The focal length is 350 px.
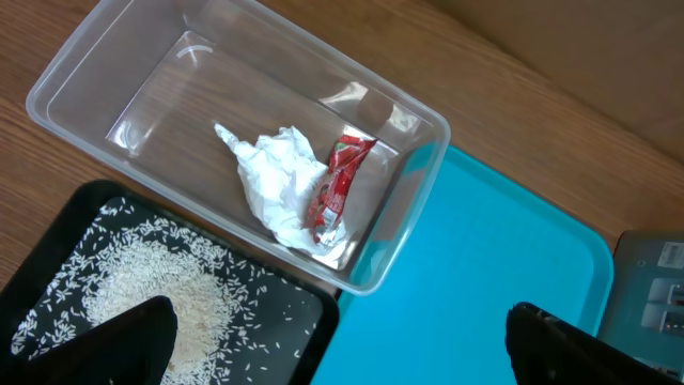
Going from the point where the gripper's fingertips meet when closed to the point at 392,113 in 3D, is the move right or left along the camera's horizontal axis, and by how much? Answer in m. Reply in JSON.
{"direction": "right", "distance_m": 0.050}

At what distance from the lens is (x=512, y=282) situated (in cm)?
42.4

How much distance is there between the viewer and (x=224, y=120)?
384mm

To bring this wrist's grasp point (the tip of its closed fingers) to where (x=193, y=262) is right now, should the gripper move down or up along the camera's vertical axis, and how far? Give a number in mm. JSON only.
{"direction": "down", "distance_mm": 37}

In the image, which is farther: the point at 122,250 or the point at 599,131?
the point at 599,131

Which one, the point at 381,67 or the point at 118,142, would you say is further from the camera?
the point at 381,67

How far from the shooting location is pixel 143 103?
14.51 inches

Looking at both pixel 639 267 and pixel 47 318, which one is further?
pixel 639 267

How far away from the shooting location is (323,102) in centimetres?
39.9

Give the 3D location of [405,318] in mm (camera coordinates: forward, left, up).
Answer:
(390, -69, -140)

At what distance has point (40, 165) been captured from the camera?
0.341 meters

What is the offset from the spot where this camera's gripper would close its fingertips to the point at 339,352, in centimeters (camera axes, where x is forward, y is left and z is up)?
(27.4, 0.4, -13.5)

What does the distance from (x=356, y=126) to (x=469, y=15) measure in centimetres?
22.6

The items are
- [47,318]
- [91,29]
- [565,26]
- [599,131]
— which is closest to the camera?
[91,29]

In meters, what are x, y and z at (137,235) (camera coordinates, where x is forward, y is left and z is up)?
(0.347, 0.208, -0.042)

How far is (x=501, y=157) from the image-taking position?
452 millimetres

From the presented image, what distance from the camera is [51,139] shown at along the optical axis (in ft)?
1.137

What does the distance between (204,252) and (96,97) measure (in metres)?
0.177

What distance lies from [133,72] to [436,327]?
424mm

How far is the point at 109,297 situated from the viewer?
1.094 ft

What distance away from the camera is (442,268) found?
0.409 meters

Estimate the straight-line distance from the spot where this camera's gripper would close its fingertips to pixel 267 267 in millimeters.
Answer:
285

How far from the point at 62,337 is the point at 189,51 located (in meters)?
0.314

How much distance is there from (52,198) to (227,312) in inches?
8.06

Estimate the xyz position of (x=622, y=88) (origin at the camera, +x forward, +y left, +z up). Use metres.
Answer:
(0.443, -0.359, 0.136)

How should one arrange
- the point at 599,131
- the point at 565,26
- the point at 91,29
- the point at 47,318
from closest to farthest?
1. the point at 91,29
2. the point at 47,318
3. the point at 565,26
4. the point at 599,131

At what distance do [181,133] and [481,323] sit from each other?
1.326ft
